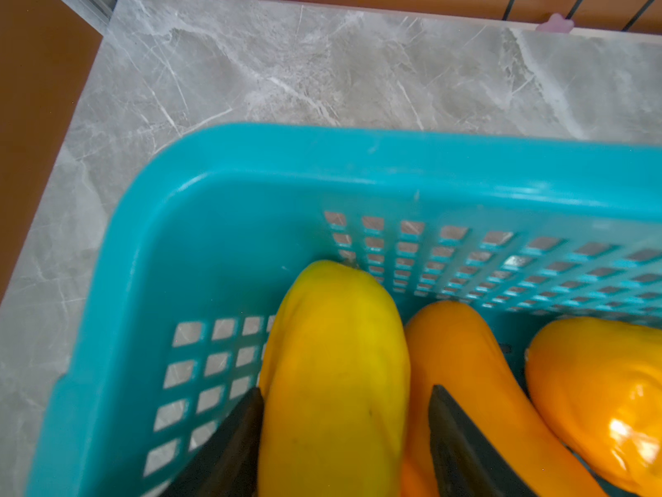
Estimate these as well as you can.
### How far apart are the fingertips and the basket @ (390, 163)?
My estimate: 7.6 centimeters.

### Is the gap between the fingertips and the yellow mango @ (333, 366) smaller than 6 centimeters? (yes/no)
Yes.

